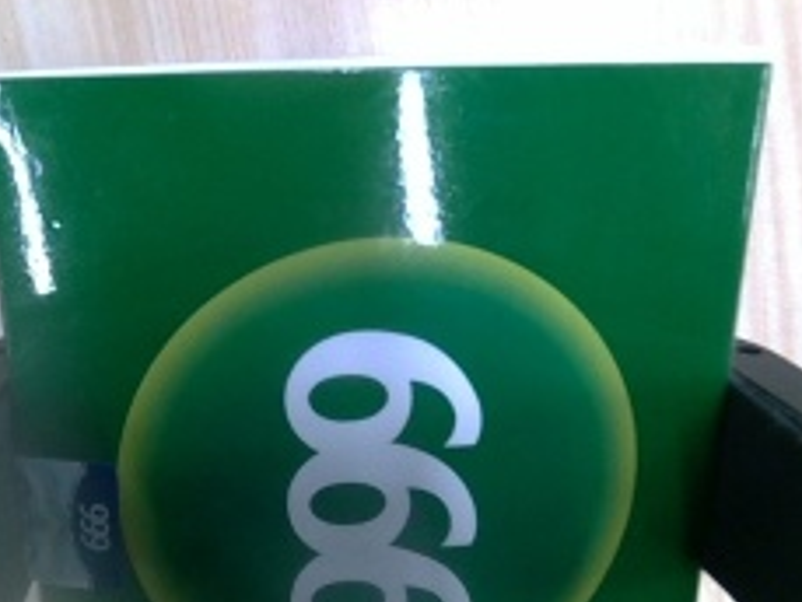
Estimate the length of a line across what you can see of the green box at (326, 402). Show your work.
True span ≈ 7.4 cm
Edges: (19, 402), (719, 402)
Span in the image = 719 − 19 = 700 px
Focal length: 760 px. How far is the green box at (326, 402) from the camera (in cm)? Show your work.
Distance from the camera = focal length × true span ÷ span in the image = 760 × 7.4 ÷ 700 = 8.0 cm
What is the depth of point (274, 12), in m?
0.185
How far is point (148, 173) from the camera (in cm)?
7.3
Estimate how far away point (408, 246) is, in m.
0.074
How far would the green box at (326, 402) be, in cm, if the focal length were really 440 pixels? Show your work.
Distance from the camera = focal length × true span ÷ span in the image = 440 × 7.4 ÷ 700 = 4.7 cm
